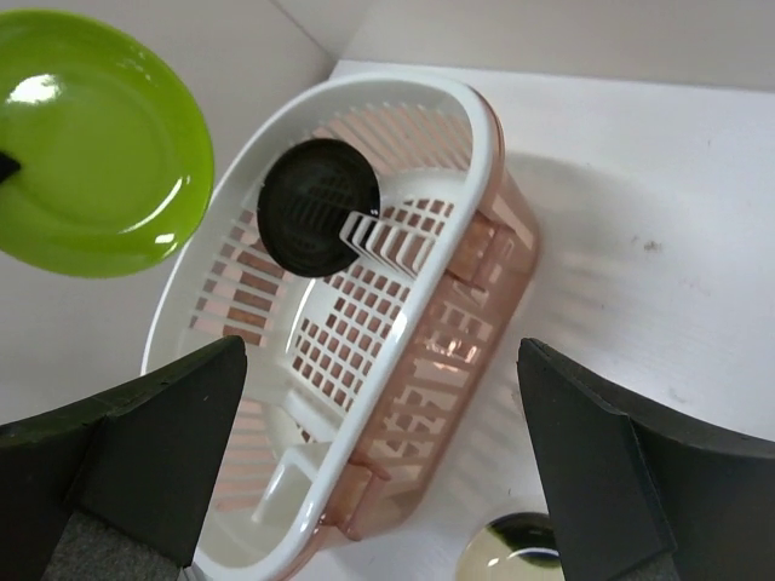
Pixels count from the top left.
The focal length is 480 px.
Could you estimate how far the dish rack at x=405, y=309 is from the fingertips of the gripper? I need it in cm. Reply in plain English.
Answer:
It's 14.9 centimeters.
